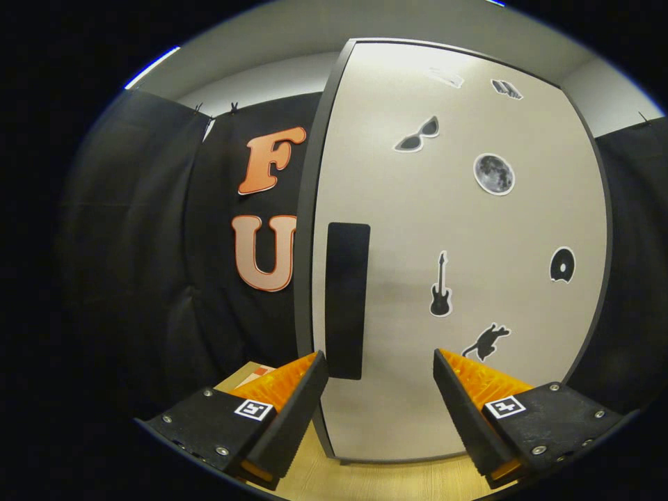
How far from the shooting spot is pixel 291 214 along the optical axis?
2.532 ft

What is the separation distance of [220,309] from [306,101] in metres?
1.084

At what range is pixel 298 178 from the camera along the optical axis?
77.8 centimetres

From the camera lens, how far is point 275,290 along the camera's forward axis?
2.560ft

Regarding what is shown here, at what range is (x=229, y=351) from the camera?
838 millimetres

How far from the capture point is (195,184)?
91.0 centimetres

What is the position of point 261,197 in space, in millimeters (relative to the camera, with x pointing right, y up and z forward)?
(-277, 224, 813)

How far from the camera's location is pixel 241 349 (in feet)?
2.720

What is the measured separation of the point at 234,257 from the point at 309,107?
779 millimetres

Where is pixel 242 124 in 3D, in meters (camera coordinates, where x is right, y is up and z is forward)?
(-0.488, 0.702, 0.893)

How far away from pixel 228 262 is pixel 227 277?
0.069 meters

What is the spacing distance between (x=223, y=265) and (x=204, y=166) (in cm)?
56.6

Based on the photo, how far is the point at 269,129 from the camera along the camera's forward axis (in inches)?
33.27

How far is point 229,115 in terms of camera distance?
927mm

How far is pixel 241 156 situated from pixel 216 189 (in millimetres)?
196

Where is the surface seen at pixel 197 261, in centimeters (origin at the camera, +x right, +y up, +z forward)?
(-60.5, -4.8, 87.4)

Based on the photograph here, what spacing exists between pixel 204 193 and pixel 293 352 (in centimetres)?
85.1

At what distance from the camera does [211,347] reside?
847 millimetres
